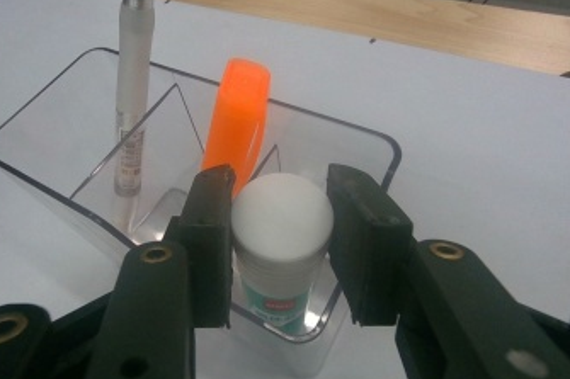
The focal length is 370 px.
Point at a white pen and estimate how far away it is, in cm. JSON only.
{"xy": [136, 19], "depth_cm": 12.2}
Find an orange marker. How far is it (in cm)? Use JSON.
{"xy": [242, 99], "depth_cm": 10.1}
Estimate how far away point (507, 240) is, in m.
0.19
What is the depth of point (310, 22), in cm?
34.0
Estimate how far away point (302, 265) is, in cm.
9.0
